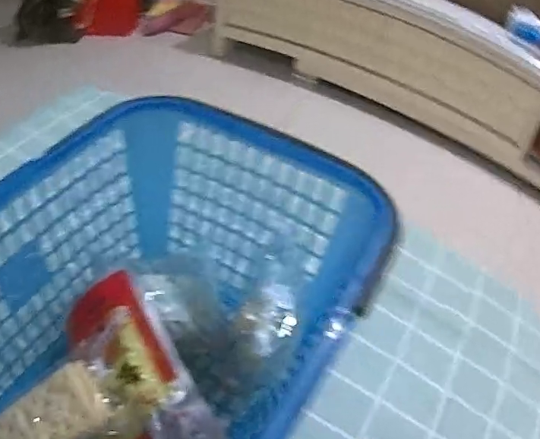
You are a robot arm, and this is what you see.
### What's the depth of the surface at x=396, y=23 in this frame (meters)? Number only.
1.34

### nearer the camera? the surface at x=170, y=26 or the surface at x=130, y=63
surface at x=130, y=63

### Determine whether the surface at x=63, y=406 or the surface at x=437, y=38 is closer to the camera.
surface at x=63, y=406

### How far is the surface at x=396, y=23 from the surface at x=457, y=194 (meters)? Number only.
0.55

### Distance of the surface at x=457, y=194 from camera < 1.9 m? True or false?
True.

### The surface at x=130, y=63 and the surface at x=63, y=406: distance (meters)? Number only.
1.57

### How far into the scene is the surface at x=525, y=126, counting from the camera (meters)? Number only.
1.32

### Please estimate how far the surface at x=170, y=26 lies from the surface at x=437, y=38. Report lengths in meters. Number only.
1.10

